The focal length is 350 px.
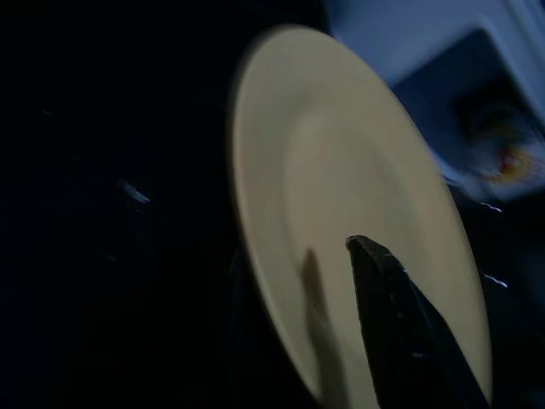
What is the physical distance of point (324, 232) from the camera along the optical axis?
15.5cm

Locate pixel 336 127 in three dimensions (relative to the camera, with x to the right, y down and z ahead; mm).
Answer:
(35, -42, 197)

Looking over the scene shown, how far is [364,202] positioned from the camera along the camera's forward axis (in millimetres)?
194

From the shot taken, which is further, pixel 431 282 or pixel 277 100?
pixel 431 282

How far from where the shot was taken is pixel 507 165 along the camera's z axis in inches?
14.61

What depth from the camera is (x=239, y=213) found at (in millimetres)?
105

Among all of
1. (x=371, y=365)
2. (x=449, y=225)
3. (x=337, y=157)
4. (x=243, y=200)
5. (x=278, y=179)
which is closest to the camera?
(x=371, y=365)

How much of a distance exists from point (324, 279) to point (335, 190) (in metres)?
0.056

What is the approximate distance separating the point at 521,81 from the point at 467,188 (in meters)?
0.187

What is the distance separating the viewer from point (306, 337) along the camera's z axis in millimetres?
105

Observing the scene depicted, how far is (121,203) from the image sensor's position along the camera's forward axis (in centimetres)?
12.1

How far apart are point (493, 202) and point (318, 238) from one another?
0.367 meters

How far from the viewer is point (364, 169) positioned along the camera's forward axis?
0.205 m

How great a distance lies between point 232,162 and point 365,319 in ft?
0.209

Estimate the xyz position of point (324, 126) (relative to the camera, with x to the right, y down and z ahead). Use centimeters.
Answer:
(2.6, -4.1, 18.7)

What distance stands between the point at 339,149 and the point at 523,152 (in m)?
0.278

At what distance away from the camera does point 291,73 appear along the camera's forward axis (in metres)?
0.168

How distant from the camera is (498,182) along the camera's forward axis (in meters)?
0.386

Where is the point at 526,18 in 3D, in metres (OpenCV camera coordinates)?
(0.150, -0.109, 0.207)

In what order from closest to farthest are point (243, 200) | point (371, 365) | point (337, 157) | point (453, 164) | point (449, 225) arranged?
point (371, 365) → point (243, 200) → point (337, 157) → point (449, 225) → point (453, 164)

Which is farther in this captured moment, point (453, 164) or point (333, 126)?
point (453, 164)

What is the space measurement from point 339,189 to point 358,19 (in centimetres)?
16.4

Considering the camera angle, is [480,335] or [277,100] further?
[480,335]
